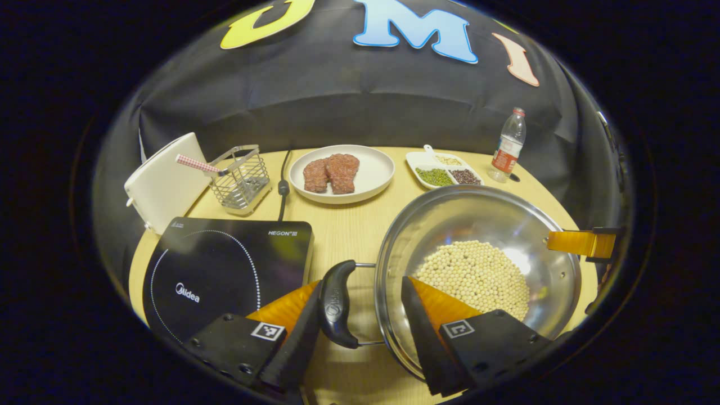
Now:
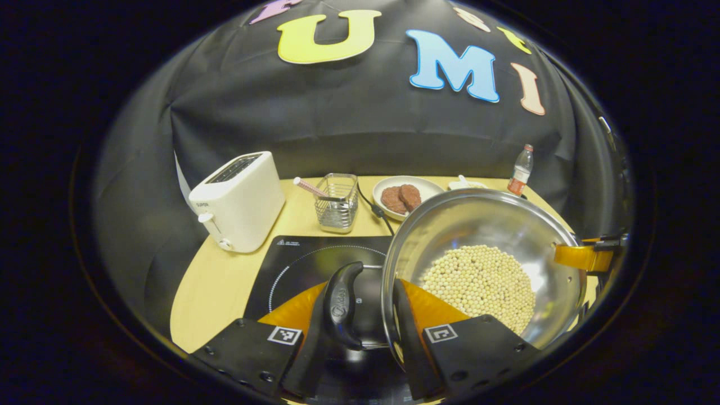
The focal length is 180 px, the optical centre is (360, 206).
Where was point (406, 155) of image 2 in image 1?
[350, 122]
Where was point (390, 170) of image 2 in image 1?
[331, 140]
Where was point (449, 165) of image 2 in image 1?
[410, 132]
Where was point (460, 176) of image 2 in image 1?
[426, 147]
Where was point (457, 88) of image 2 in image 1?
[417, 45]
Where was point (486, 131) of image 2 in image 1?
[460, 93]
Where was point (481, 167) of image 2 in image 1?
[455, 136]
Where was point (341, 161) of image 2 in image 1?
[274, 134]
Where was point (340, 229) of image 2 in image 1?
[238, 210]
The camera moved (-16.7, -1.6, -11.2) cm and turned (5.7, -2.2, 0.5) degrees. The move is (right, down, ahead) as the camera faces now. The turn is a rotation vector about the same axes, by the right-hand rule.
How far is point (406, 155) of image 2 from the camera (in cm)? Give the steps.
Same point in image 1: (350, 122)
Lens distortion: too large to triangulate
Estimated depth ≈ 57.2 cm
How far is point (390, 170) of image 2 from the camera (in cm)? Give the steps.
Same point in image 1: (331, 140)
Lens distortion: too large to triangulate
Estimated depth ≈ 61.1 cm
